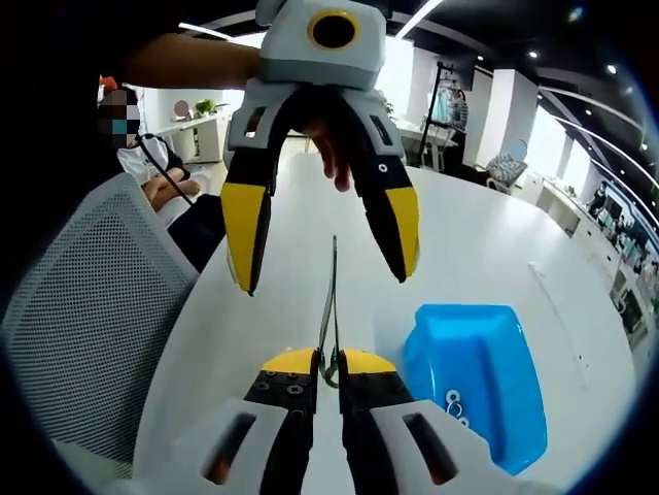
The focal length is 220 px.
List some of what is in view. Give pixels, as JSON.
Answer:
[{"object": "tweezers", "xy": [330, 299]}]

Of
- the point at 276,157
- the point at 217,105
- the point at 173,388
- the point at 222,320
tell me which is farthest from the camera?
the point at 217,105

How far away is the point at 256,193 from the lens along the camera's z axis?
0.294ft

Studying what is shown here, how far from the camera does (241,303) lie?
0.212 m

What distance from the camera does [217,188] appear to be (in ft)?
6.836

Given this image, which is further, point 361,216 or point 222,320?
point 361,216

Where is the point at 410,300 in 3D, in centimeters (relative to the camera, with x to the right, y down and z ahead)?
(9.2, 5.6, 23.6)

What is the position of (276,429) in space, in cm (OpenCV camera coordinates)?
(-1.5, 4.9, 4.4)

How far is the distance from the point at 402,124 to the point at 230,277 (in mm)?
2761

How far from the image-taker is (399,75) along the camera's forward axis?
2.747 meters

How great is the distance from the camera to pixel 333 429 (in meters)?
0.128

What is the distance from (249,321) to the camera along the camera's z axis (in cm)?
19.8

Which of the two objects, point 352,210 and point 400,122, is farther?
point 400,122

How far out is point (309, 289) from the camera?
0.780 feet

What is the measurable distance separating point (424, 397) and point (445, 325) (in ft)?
0.245

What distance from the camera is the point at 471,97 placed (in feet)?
8.522

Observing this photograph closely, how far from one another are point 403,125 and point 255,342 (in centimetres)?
267.3

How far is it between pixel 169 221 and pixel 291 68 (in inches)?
28.88
